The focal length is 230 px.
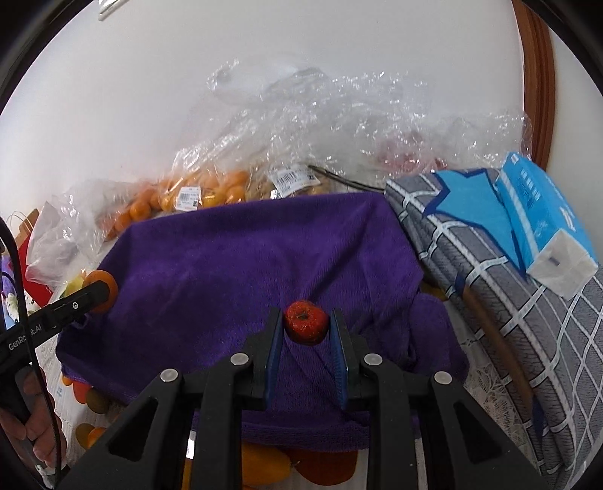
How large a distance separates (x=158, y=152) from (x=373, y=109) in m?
0.388

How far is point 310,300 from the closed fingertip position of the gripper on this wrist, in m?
0.041

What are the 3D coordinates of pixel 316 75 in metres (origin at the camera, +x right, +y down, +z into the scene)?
(0.015, -0.270, 0.269)

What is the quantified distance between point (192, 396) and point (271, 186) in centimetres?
24.6

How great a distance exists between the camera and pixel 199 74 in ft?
0.867

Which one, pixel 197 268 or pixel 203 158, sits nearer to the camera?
pixel 197 268

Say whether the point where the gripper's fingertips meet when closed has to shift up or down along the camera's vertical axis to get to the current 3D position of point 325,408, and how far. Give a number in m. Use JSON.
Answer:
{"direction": "down", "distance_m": 0.052}

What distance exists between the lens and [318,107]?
0.915 feet

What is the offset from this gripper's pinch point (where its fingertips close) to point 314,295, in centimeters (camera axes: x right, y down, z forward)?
(0.5, -0.7, 4.4)

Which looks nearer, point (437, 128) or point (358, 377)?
point (358, 377)

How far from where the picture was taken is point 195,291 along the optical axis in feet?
0.642

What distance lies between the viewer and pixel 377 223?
19.8 centimetres

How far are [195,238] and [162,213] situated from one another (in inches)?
6.25

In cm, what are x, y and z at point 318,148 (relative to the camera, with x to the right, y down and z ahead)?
(1.7, -14.3, 28.3)

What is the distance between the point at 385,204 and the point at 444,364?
0.483 ft

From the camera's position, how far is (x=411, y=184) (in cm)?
19.1

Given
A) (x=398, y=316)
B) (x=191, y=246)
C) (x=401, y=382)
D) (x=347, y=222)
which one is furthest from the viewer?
(x=191, y=246)

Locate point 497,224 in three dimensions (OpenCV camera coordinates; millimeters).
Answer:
(184, -31, 165)

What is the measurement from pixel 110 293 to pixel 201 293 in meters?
0.087

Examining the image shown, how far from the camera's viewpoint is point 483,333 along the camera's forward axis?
0.121 m

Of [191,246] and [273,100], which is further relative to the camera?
[273,100]

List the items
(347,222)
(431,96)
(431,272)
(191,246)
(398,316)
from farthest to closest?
(431,96) → (191,246) → (347,222) → (431,272) → (398,316)

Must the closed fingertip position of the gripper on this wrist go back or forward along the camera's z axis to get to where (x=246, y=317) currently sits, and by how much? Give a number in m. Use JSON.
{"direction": "forward", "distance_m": 0.041}

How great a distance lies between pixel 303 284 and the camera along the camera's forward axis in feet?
0.600

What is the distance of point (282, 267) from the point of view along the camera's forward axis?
0.662 ft

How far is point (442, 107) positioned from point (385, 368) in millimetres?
408

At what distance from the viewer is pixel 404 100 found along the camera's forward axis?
26.2 centimetres
